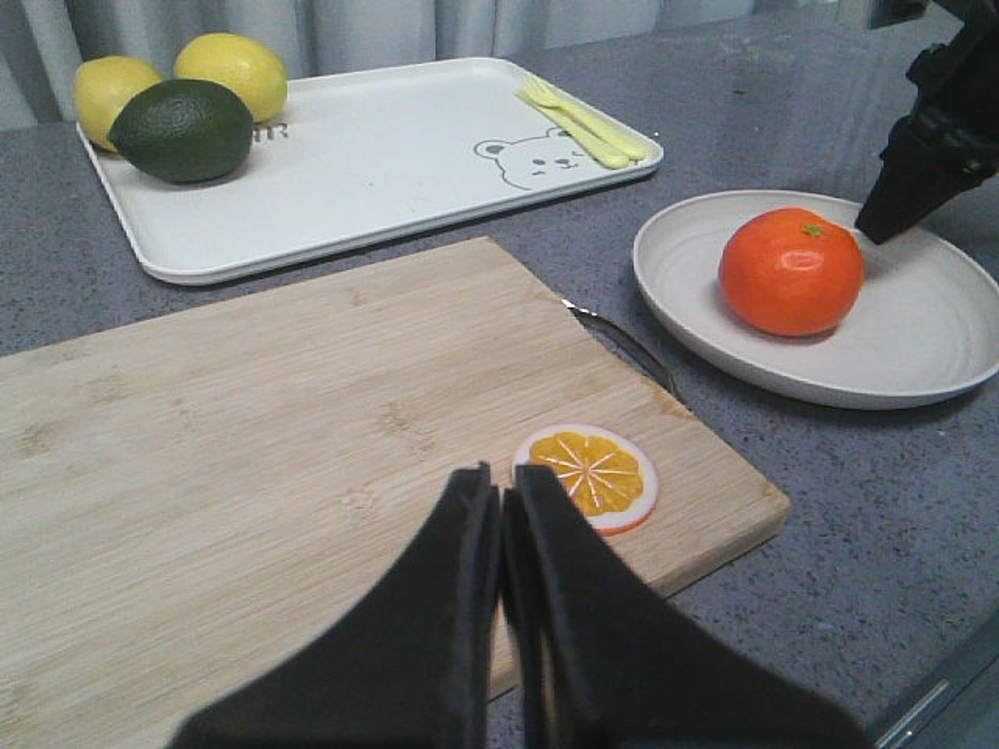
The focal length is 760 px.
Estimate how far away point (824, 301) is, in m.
0.401
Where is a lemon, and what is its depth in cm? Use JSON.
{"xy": [234, 61], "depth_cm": 56.0}
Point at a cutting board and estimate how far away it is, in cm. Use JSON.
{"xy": [220, 468], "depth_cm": 30.5}
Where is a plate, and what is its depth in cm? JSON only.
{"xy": [917, 342], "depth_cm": 42.7}
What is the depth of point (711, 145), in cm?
63.7
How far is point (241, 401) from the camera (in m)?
0.336
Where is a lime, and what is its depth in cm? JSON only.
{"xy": [181, 131], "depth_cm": 48.0}
